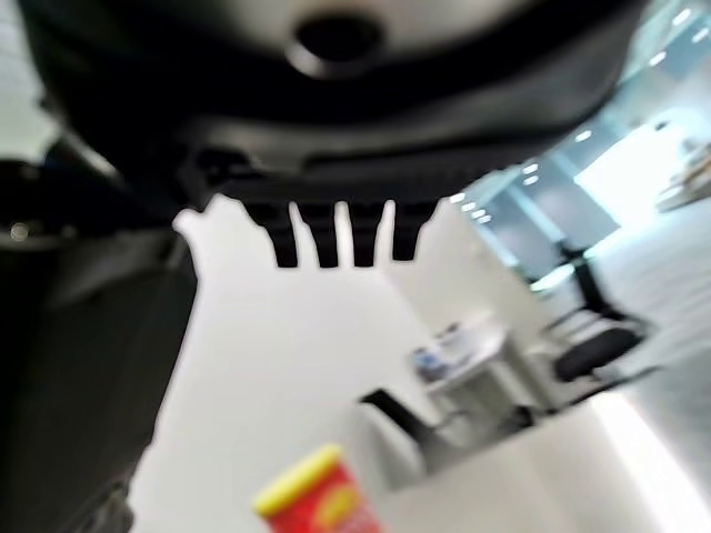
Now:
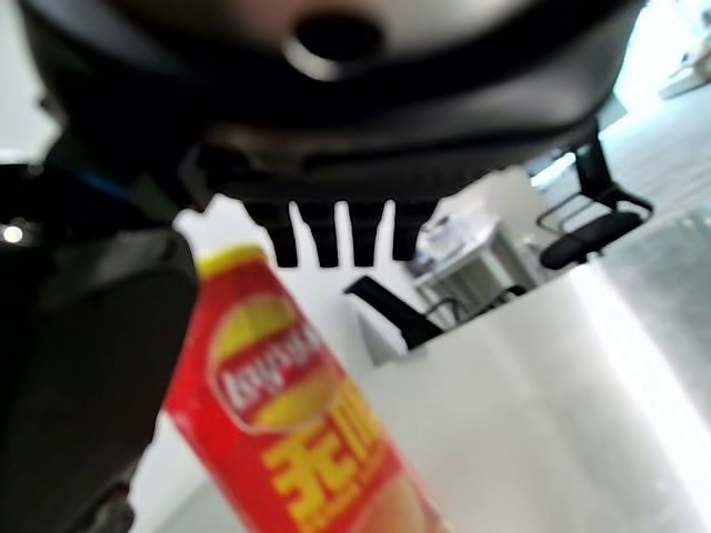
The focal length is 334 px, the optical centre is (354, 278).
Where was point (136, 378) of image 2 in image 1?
on the gripper
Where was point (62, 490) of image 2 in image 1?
on the gripper
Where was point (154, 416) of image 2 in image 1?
on the gripper
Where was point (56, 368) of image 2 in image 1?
on the gripper
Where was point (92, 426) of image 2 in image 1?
on the gripper
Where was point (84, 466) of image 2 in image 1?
on the gripper
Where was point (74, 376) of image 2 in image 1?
on the gripper
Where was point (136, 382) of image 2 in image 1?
on the gripper
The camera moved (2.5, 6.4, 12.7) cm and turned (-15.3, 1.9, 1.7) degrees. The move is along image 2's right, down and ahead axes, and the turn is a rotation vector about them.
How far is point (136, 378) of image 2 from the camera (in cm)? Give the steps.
Same point in image 1: it moves with the camera, so can't triangulate
Depth ≈ 6.4 cm
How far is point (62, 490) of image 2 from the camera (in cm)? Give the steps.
Same point in image 1: it moves with the camera, so can't triangulate
Depth ≈ 5.7 cm
